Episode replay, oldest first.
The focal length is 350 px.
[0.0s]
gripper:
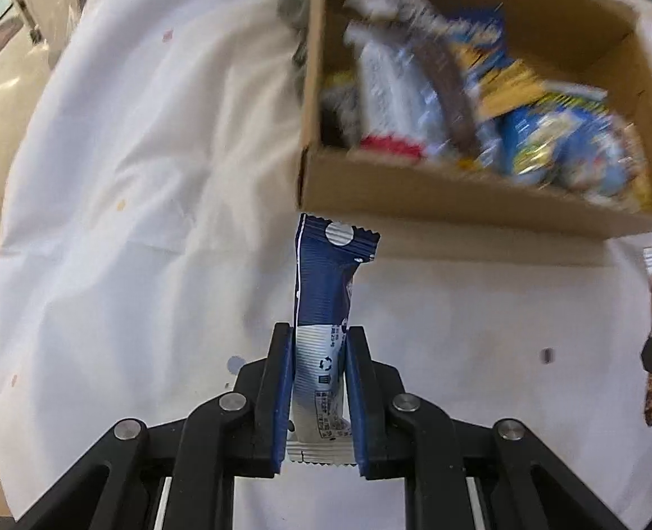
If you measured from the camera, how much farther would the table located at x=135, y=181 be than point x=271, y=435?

130 millimeters

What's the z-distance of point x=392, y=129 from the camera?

150 millimeters

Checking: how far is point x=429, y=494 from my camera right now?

52 millimeters

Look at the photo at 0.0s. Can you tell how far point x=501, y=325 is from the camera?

193 millimeters

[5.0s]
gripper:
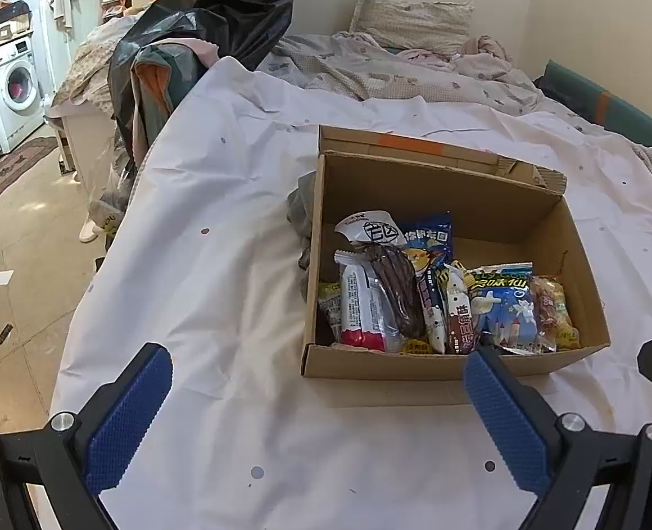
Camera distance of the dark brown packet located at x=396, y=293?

286 millimeters

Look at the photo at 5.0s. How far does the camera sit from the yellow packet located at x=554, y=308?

275 millimeters

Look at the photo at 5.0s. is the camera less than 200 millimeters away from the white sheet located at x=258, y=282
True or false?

False

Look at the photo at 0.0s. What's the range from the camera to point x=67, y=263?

183 millimeters

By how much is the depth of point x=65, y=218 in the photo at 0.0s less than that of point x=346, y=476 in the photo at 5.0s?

37 millimeters

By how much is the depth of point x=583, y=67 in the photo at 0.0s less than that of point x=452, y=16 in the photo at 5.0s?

1007 millimeters

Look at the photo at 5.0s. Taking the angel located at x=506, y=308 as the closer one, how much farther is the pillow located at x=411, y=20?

967 millimeters

